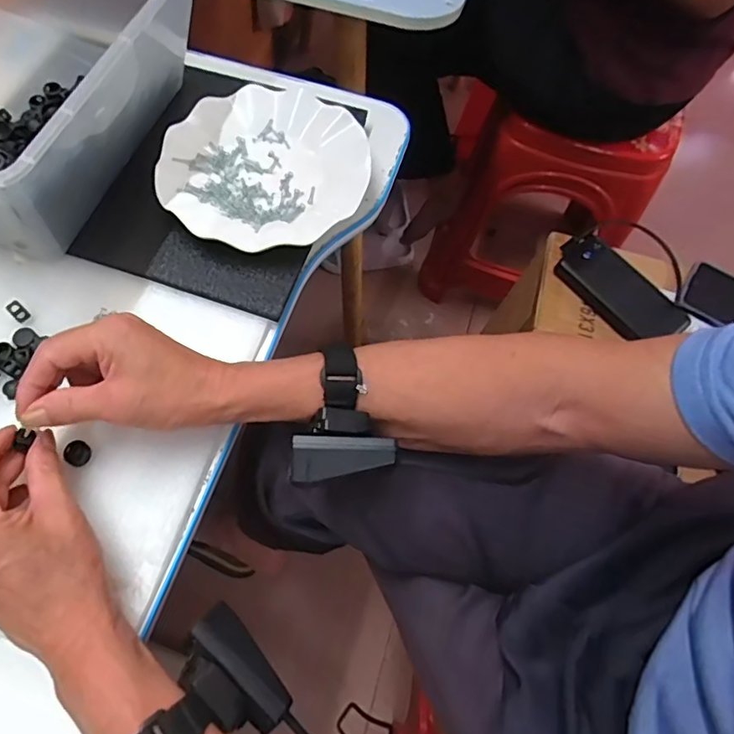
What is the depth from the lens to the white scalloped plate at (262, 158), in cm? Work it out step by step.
Edge pixels: (154, 168), (370, 168)
Physical size across the line of sight ≈ 19.6 cm
Size in pixels = 370 - 154 = 216 px
Focal length ≈ 540 px
Depth = focal length · physical size / size in pixels = 540 · 19.6 / 216 = 49.0 cm
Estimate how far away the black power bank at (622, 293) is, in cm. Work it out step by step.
Edge pixels: (568, 240), (677, 333)
Physical size across the line of sight ≈ 17.9 cm
Size in pixels = √((677 - 568)² + (333 - 240)²) = 143 px
Depth = focal length · physical size / size in pixels = 540 · 17.9 / 143 = 67.6 cm
